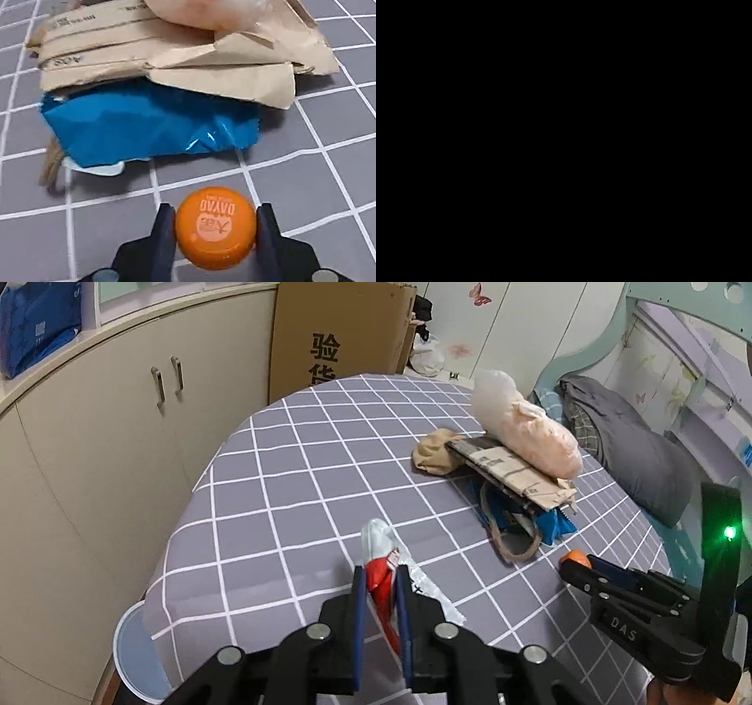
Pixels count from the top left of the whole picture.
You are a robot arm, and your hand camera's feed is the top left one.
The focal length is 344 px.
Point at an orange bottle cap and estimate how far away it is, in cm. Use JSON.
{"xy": [215, 235], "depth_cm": 11.0}
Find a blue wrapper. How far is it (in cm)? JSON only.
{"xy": [147, 125], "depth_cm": 12.5}
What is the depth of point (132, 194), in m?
0.136
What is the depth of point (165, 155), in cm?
14.8
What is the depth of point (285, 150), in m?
0.150
